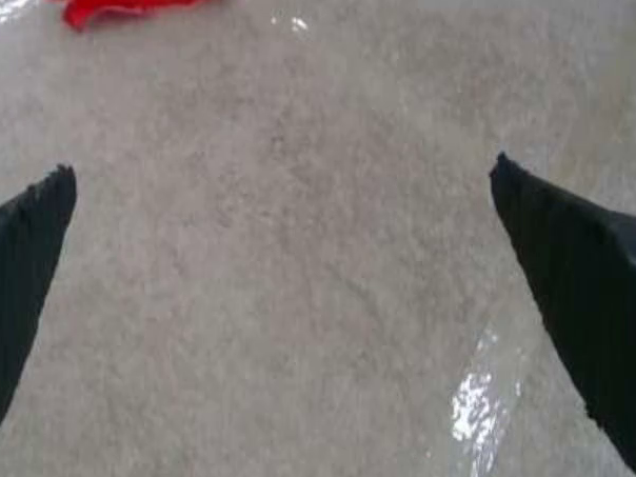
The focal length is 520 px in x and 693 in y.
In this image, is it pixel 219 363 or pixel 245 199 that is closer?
pixel 219 363

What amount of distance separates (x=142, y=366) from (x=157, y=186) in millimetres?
143

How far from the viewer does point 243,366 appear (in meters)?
0.415

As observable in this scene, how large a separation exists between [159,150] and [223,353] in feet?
0.599

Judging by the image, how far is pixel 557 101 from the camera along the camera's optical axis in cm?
66.9

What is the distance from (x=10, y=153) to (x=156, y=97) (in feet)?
0.505

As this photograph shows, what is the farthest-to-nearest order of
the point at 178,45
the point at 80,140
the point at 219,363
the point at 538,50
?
the point at 538,50 → the point at 178,45 → the point at 80,140 → the point at 219,363

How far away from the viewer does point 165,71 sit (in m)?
0.559

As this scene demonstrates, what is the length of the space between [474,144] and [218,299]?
32.6 centimetres

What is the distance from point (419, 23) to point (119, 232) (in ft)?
1.480

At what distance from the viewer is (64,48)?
0.546 m

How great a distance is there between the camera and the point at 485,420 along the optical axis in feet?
1.443

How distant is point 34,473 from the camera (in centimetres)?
34.1

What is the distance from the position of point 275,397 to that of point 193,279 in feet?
0.345

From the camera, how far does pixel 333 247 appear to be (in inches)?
19.26

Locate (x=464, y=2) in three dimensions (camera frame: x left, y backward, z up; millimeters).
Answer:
(-205, -741, 250)

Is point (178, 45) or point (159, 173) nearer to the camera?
point (159, 173)

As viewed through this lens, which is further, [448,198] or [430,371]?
[448,198]

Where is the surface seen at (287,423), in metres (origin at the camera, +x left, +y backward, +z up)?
(0.024, -0.400, -0.105)

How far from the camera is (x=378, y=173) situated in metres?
0.548

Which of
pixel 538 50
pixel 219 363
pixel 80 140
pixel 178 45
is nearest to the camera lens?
pixel 219 363

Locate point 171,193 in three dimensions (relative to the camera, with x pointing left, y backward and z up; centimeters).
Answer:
(14.1, -48.1, 3.3)

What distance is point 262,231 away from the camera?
48.2 centimetres
